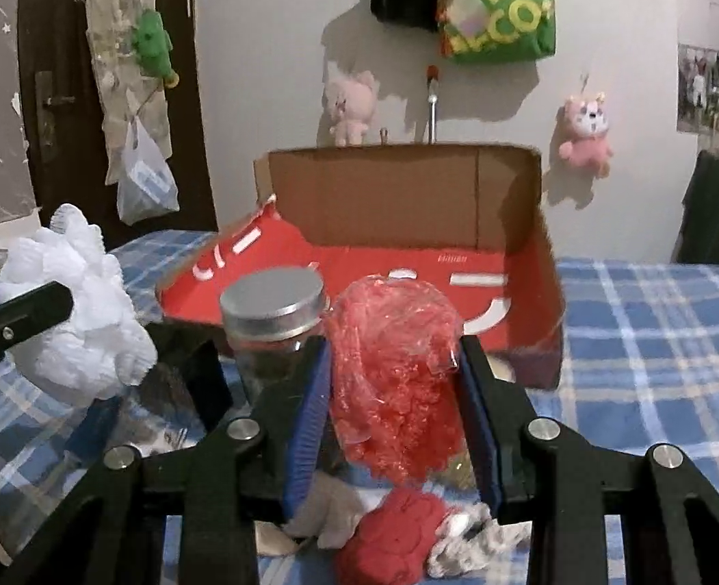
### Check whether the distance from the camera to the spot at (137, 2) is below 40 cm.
Nope

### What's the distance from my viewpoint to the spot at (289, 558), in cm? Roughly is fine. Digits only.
20

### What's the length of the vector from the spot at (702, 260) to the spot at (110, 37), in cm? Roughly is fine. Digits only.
197

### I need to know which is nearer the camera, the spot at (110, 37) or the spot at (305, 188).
spot at (305, 188)

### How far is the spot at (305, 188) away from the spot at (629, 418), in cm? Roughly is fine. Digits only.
47

